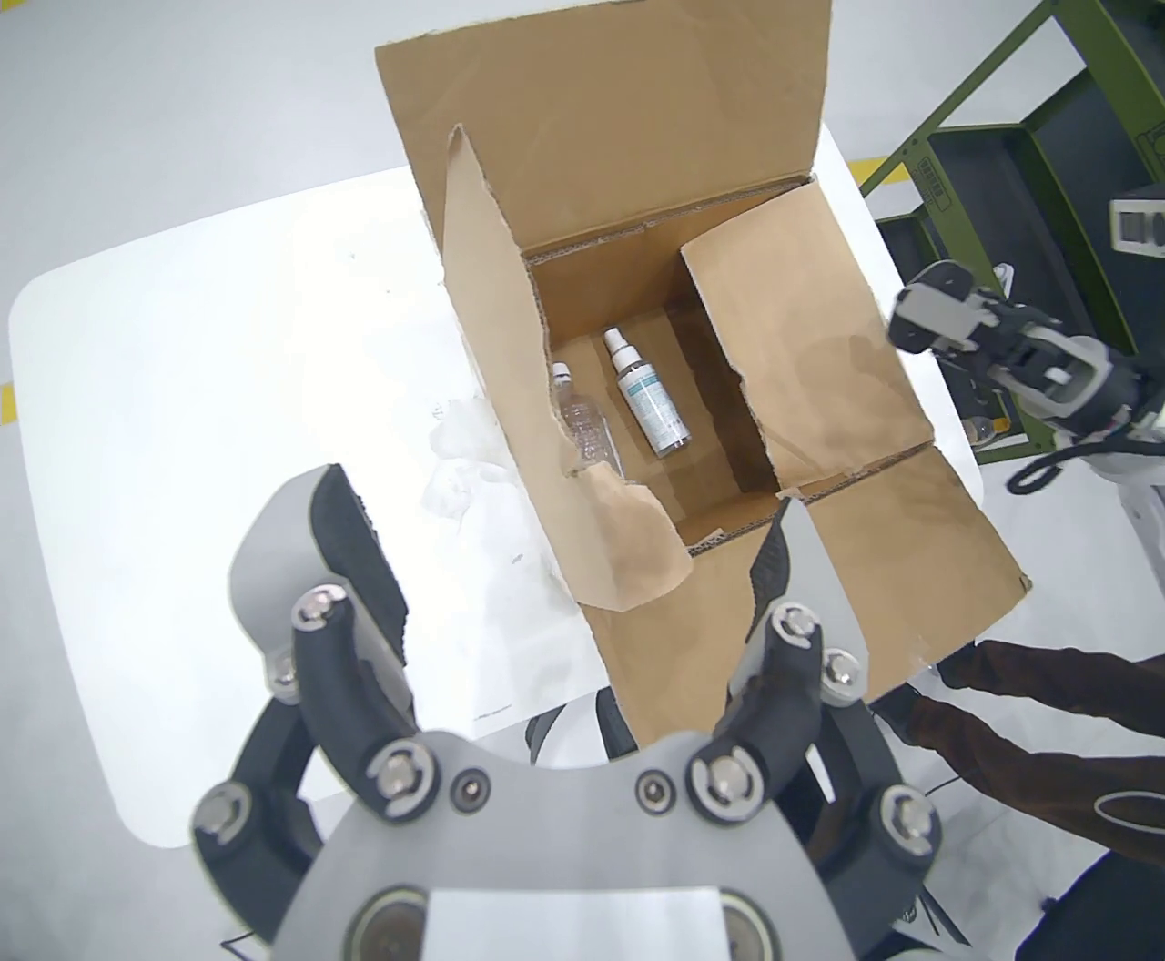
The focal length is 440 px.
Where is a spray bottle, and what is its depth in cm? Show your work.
Pixel: (646, 398)
Edges: (609, 329), (675, 449)
Size in pixels = sqrt((675 - 609)**2 + (449 - 329)**2) = 137 px
True size ~ 14.3 cm
Distance from the camera = focal length * true size / size in pixels = 440 * 14.3 / 137 = 45.9 cm
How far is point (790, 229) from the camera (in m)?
0.340
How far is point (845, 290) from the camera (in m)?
0.334
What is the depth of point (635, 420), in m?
0.456
